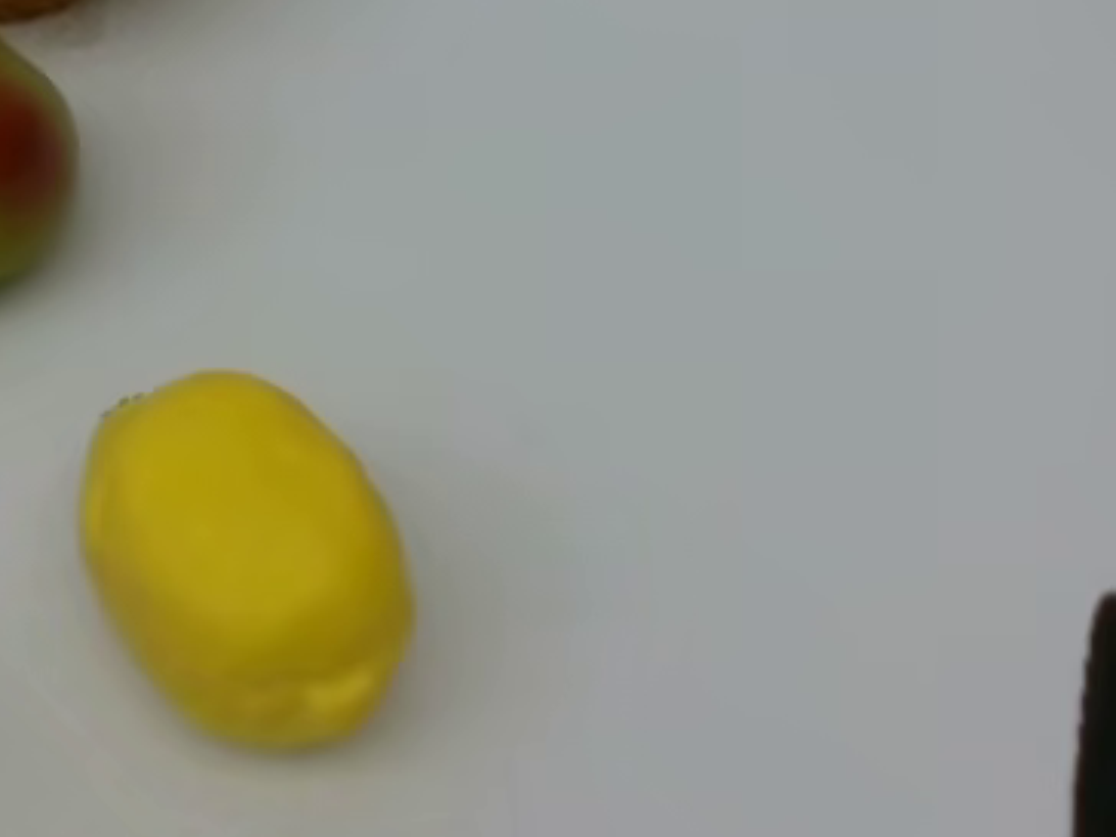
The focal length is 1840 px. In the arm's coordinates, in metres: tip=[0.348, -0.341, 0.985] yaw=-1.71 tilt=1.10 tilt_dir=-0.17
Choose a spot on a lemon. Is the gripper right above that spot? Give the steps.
Lemon: pixel (246, 556)
Going straight down, the gripper lands: below the picture
Offset right in the picture ≈ -0.014 m
Offset up in the picture ≈ 0.132 m
Picture right, in the arm's axes = (cos(yaw), sin(yaw)) = (cos(-1.71), sin(-1.71)) = (-0.139, -0.990)
Picture up, in the arm's axes = (-sin(yaw), cos(yaw)) = (0.990, -0.139)
Move = offset right × picture right + offset up × picture up = -0.014 × (-0.139, -0.990) + 0.132 × (0.990, -0.139) = (0.133, -0.004) m
Goal = tip + move = (0.348, -0.341) + (0.133, -0.004) = (0.481, -0.345) m
Distance to move = √(0.133² + (-0.004)²) = 0.133 m
Lined up (within 0.02 m)? 0.133 ≥ 0.02, so no
